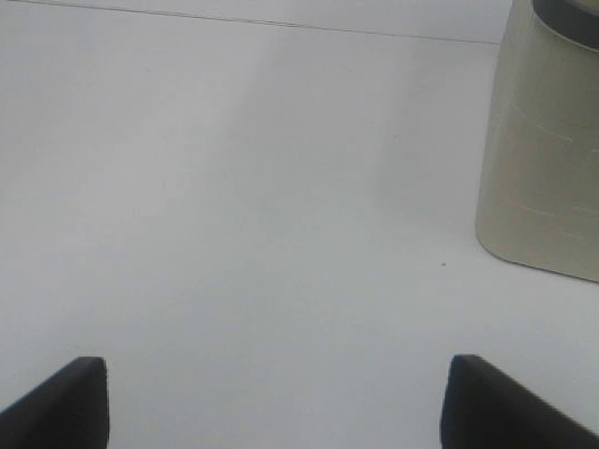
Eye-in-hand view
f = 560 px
[request] What tool-frame translation puts the tip on the beige bin at [562, 147] in inches? No need to be exact. Use signs: + is right and down and forward.
[reply] (8, 0, 10)
